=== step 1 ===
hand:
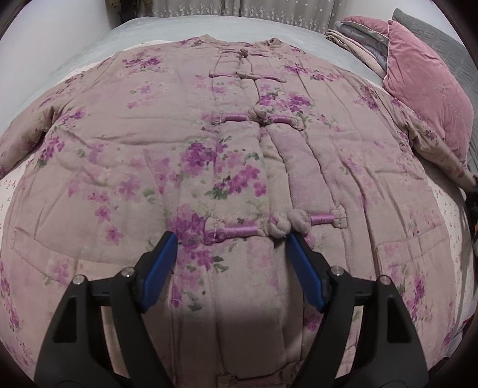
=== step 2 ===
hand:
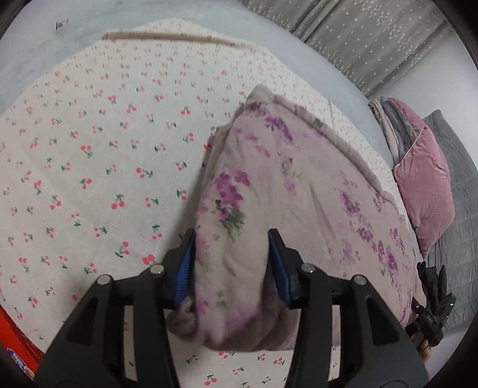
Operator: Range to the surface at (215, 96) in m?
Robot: 0.222 m
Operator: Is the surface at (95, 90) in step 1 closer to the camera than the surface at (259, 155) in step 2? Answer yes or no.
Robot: No
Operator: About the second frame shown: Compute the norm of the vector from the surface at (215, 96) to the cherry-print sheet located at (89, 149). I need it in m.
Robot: 0.169 m
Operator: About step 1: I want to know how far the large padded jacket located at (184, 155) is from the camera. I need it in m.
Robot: 0.144 m
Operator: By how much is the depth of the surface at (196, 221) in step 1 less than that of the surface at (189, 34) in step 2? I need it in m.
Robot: 0.155 m
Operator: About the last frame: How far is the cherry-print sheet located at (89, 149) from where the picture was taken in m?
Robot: 0.143 m
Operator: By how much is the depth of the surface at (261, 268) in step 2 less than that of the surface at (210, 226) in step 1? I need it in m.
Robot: 0.024 m
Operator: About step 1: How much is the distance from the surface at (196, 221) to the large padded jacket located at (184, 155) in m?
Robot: 0.057 m
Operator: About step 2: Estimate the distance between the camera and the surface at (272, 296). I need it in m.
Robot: 0.091 m
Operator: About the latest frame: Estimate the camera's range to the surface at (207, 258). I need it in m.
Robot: 0.093 m
